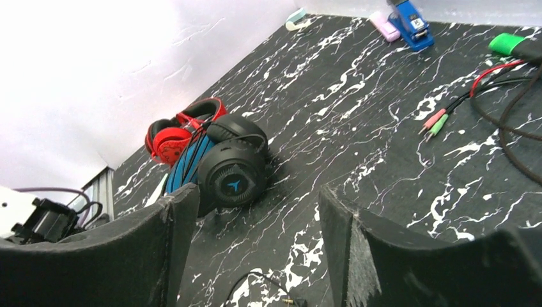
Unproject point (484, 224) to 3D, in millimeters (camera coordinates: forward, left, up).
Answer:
(258, -200, -64)

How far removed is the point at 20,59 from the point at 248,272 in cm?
68.0

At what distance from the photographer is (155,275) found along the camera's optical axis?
3.69 inches

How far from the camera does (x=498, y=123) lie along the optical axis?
0.30 metres

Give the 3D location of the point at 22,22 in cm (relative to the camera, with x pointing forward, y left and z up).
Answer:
(57.9, 52.5, 28.1)

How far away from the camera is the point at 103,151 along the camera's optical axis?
75.9 centimetres

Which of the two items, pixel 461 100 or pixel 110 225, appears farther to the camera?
pixel 461 100

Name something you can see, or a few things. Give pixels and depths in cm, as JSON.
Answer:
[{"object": "blue stapler", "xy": [409, 22], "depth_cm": 45.2}, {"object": "pink block", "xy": [383, 25], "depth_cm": 53.5}]

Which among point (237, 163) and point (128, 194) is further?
point (128, 194)

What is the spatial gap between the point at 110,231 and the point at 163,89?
75.7cm

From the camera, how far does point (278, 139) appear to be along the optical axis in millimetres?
489

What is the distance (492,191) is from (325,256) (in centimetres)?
18.2

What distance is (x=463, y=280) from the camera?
45 millimetres

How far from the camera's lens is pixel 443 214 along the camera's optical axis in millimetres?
281

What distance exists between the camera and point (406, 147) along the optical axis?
0.35 metres

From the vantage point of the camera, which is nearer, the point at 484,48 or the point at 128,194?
the point at 484,48

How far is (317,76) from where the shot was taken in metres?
0.56

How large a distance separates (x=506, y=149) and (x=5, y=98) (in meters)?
0.91
